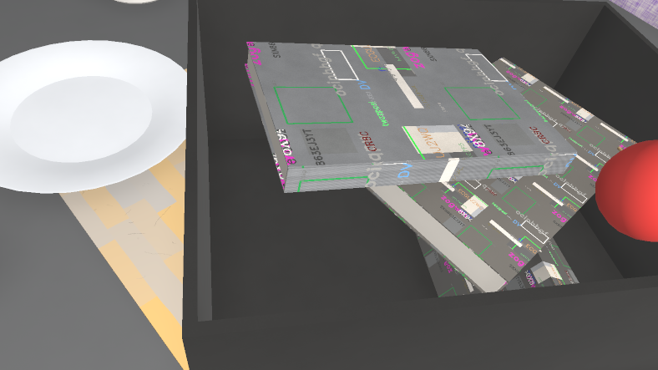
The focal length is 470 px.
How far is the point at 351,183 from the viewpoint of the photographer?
299 mm

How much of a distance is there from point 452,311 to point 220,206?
0.28m

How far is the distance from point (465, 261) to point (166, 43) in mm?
495

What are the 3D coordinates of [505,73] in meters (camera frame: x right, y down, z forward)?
(0.161, -0.101, 0.434)

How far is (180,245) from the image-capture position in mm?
419

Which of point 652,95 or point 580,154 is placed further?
point 652,95

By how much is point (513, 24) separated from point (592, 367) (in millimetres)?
313

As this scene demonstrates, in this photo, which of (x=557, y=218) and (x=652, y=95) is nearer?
(x=557, y=218)

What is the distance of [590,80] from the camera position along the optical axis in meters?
0.49

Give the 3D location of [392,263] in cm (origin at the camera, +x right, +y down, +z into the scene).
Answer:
(5.8, 7.2, 43.4)

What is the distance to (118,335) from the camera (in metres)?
0.36

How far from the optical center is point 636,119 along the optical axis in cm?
43.8

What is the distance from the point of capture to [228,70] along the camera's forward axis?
1.458 feet

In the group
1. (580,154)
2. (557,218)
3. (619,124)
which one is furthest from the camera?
(619,124)

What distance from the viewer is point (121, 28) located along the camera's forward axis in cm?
62.8

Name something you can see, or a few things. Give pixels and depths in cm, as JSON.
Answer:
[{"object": "book", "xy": [395, 117], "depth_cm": 33.4}, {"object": "plate", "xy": [68, 117], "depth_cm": 49.8}]

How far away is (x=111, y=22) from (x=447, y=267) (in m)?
0.54

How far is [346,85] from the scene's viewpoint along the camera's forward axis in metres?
0.35
